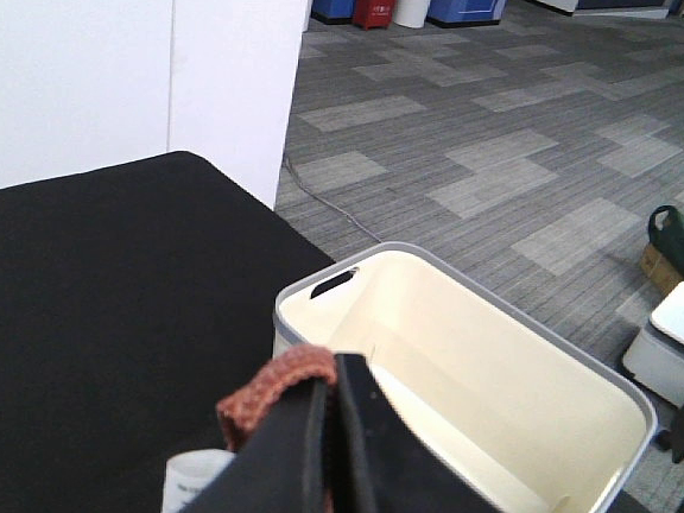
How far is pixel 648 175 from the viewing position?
3.501 meters

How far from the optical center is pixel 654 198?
3.246 metres

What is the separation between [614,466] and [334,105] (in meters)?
3.103

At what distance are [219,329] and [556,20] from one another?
6.785m

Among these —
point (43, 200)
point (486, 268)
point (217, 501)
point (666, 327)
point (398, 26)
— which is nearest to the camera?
point (217, 501)

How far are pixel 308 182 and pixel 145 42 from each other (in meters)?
1.576

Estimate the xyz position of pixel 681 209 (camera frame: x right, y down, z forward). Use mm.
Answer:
(1808, -252, 3206)

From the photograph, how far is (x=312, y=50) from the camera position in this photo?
4.241 m

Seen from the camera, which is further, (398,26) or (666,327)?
(398,26)

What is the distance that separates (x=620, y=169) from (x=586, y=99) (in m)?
1.201

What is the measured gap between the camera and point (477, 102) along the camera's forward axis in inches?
156.95

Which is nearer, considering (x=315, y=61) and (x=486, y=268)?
(x=486, y=268)

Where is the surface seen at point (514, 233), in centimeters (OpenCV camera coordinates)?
(77.6, -10.5, 266.4)

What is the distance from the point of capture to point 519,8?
265.24 inches

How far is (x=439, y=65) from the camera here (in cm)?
451.2

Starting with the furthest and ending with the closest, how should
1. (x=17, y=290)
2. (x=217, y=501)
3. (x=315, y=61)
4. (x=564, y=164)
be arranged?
(x=315, y=61) > (x=564, y=164) > (x=17, y=290) > (x=217, y=501)

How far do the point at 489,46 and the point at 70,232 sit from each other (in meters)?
4.916

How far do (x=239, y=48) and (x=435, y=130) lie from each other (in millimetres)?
2322

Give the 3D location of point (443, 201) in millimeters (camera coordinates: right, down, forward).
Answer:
(479, -261, 2777)

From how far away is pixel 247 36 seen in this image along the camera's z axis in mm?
1300

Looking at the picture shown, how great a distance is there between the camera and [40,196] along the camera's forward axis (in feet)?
3.375

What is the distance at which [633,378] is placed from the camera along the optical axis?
2.087 meters

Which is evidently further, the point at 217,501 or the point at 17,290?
the point at 17,290
